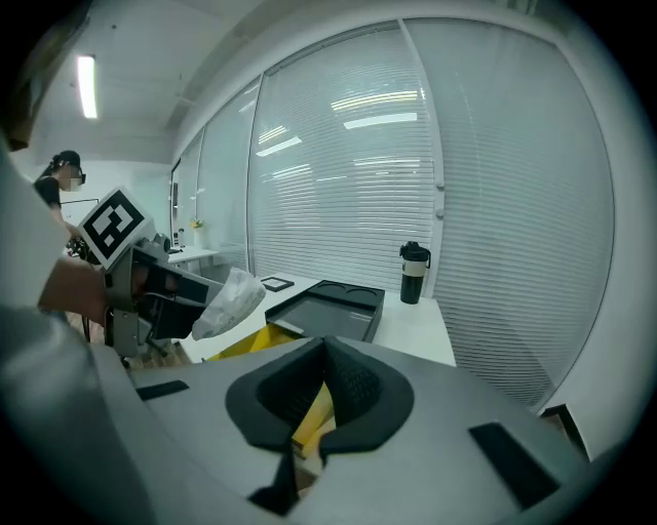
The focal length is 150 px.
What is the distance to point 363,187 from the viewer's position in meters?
0.604

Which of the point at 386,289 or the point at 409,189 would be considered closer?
the point at 409,189

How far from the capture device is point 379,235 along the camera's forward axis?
60.8cm

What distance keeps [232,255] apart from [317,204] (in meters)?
0.846

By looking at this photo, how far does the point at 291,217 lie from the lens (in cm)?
79.9

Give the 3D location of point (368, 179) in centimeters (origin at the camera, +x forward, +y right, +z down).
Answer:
(59.0, 16.1, -32.9)

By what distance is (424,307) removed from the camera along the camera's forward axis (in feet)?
1.520

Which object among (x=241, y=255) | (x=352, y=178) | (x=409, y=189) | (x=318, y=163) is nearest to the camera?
(x=409, y=189)

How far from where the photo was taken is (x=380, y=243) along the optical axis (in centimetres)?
61.0

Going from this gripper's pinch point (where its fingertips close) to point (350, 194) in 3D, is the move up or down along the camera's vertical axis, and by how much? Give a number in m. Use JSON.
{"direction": "up", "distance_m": 0.333}

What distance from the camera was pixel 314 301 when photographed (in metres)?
0.381

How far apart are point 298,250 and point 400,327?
60.9 centimetres

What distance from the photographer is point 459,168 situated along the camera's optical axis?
16.58 inches

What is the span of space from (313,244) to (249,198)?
1.933 feet

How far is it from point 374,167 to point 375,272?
0.437 meters

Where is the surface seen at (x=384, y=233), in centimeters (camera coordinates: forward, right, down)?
(59.7, 22.2, -10.4)

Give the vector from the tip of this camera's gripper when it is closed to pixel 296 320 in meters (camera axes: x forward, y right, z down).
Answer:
(0.196, -0.061, 0.073)

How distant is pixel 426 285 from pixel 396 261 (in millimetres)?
147

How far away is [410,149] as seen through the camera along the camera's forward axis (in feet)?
1.610

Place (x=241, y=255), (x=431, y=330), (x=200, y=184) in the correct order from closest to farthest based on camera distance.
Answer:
(x=431, y=330), (x=241, y=255), (x=200, y=184)

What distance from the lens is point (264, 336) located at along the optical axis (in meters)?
0.283

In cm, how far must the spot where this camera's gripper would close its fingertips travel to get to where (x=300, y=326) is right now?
19.7

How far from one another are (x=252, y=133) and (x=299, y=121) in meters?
0.429

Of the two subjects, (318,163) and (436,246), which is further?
(318,163)

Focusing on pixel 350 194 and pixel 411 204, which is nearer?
pixel 411 204

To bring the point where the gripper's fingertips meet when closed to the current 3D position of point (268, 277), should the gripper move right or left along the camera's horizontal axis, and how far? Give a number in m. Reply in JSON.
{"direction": "left", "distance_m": 0.299}

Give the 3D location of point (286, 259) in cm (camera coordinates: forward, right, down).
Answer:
(85.8, -23.8, 0.4)
